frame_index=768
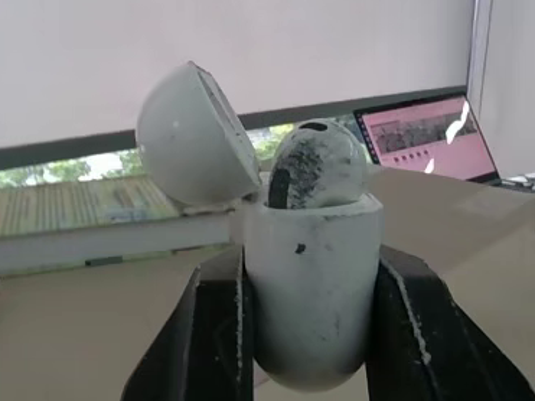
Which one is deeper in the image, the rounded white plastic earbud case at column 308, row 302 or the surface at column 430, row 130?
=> surface at column 430, row 130
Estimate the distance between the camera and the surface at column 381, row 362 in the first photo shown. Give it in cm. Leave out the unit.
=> 7.8
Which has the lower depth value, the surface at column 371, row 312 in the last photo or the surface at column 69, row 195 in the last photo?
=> surface at column 371, row 312 in the last photo
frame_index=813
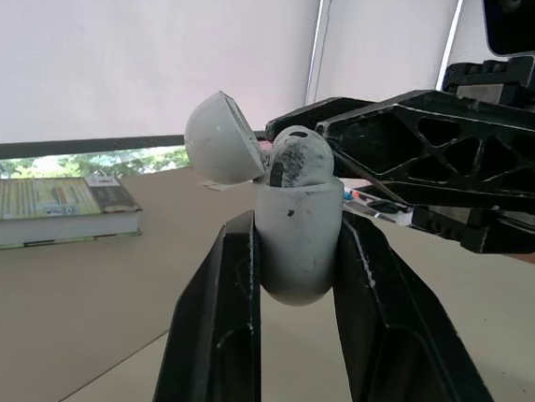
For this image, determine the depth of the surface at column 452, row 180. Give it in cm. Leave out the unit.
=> 9.3
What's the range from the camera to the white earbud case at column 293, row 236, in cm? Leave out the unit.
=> 7.6
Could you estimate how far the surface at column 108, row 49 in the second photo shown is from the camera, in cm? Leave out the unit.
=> 76.2
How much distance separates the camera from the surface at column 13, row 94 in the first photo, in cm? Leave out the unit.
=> 71.2
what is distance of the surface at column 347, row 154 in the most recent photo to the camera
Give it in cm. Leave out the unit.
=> 8.9
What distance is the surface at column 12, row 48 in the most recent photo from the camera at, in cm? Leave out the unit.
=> 62.2
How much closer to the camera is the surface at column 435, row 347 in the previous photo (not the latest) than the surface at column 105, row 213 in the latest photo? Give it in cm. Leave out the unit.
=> 36.6
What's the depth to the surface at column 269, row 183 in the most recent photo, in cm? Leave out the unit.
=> 7.8
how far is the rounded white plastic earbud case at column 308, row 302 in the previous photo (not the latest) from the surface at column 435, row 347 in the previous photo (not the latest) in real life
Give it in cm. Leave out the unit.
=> 1.8
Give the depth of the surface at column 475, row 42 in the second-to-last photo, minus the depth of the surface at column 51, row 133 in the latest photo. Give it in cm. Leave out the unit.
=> 61.9
